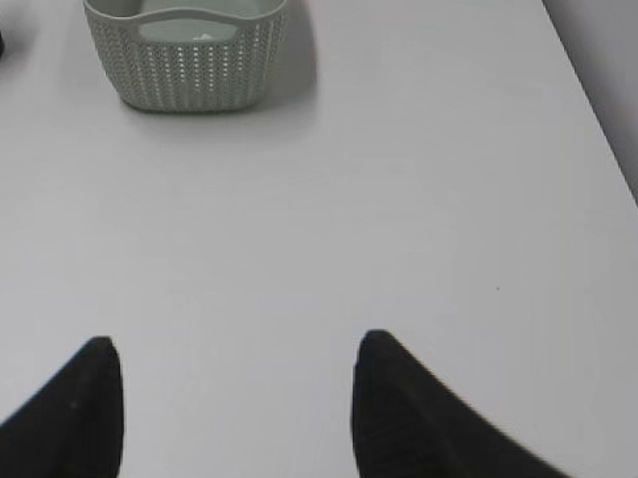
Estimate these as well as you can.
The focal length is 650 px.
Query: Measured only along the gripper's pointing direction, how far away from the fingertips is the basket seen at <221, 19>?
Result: 14.1 inches
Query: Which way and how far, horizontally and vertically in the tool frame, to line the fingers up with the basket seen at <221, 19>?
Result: 0.3 inches to the left / 1.3 inches up
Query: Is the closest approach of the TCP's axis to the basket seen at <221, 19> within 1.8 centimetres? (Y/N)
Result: N
